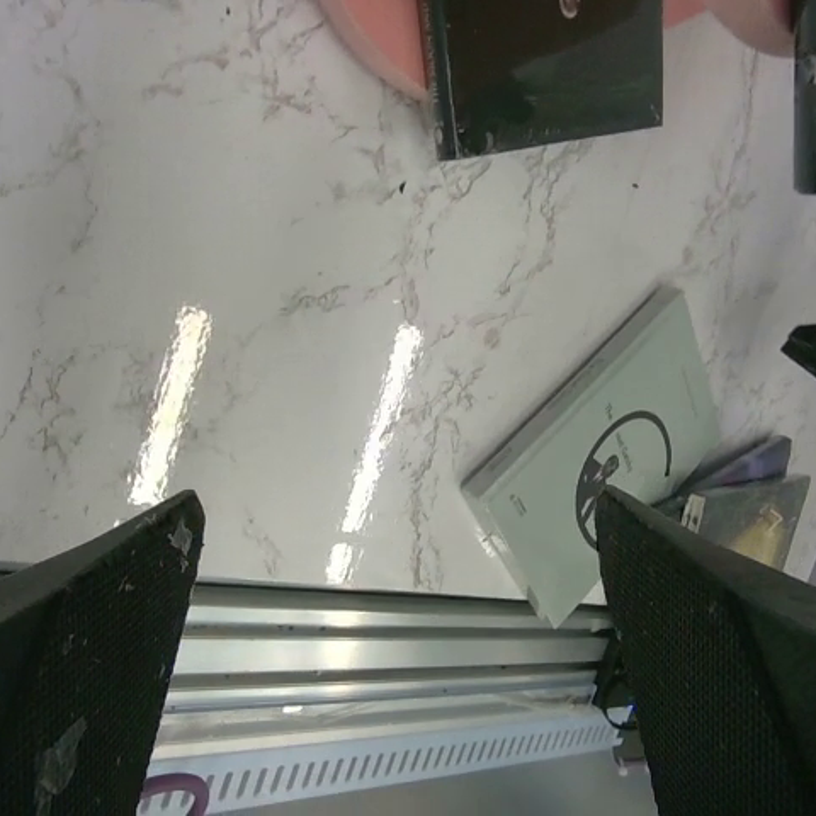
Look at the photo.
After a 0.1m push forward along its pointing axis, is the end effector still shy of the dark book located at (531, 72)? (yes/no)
Yes.
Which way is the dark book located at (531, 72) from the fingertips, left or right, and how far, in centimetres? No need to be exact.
6cm to the right.
